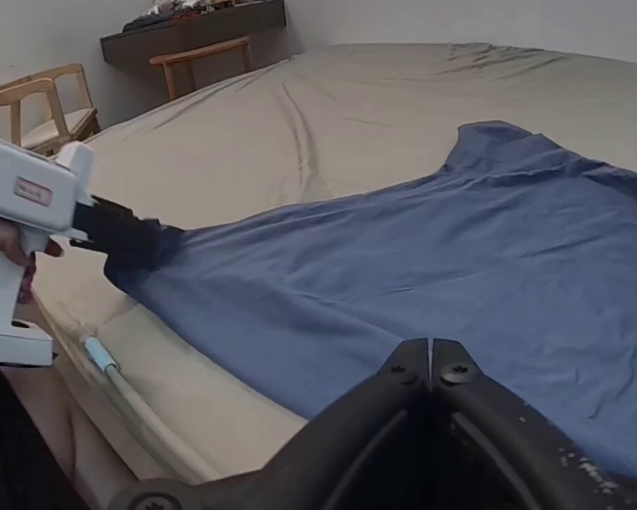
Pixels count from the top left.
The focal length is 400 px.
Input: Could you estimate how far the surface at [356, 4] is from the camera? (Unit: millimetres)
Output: The surface at [356, 4] sits about 1485 mm away.
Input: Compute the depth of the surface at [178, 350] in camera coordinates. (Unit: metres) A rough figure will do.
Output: It's roughly 0.37 m from the lens.
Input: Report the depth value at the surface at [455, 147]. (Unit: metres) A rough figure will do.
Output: Roughly 0.58 m from the viewpoint.
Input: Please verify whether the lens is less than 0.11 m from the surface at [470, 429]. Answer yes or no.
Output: Yes.
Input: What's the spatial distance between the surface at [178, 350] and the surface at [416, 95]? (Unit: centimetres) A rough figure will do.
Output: They're about 76 cm apart.
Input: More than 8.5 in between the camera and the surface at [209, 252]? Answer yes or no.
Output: Yes.
